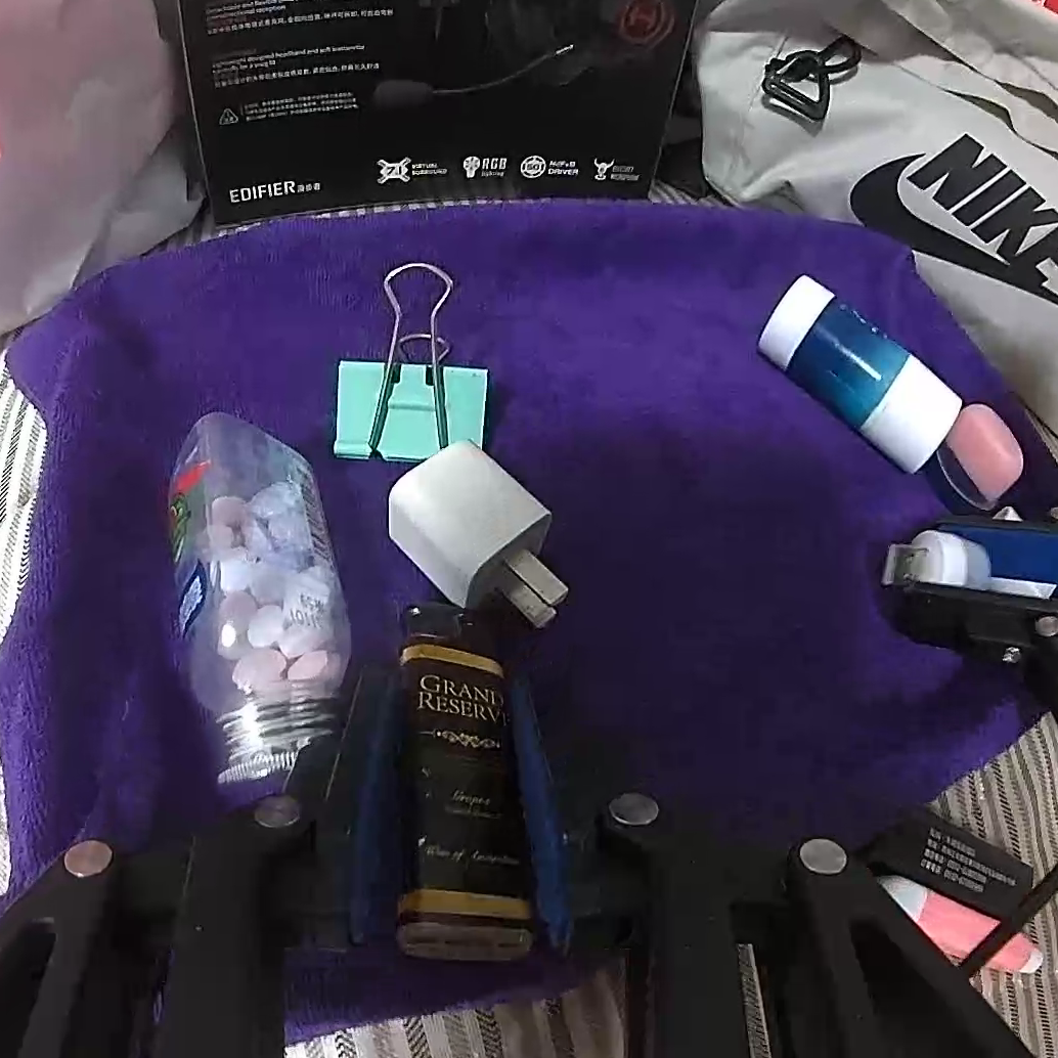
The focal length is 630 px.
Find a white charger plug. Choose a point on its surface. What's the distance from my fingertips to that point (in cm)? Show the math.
Where the fingertips would meet: pixel (451, 693), depth ≈ 13.1 cm
White charger plug: pixel (470, 524), depth ≈ 13.7 cm
Forward = object depth − fingertip depth = 13.7 − 13.1 = 0.6 cm
Right of the fingertips ≈ 0.4 cm
Down from the fingertips ≈ -3.6 cm
Total distance = √(forward² + right² + down²) = √(0.6² + 0.4² + (-3.6)²) = 3.7 cm
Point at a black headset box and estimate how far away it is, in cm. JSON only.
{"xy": [442, 5], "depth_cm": 17.6}
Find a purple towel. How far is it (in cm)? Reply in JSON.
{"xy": [698, 537], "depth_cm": 16.8}
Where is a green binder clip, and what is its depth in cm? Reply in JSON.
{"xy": [413, 409], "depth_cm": 16.9}
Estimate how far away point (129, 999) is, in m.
0.05
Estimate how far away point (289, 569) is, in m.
0.13
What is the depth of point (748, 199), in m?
0.26
